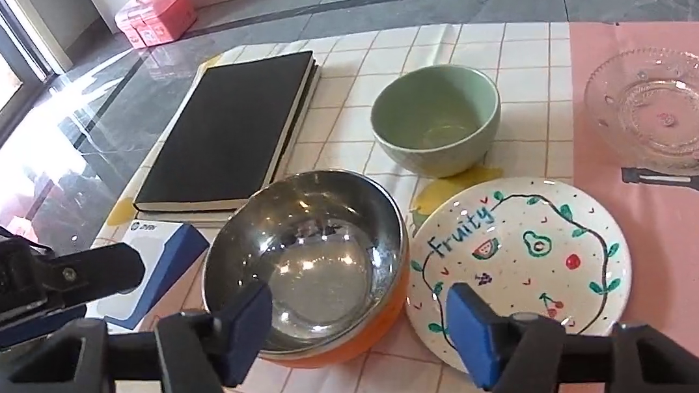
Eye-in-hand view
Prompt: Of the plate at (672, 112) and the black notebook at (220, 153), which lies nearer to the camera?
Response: The plate

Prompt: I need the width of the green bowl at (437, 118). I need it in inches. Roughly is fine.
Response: 4 in

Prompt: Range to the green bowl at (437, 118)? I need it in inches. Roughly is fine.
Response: 15 in

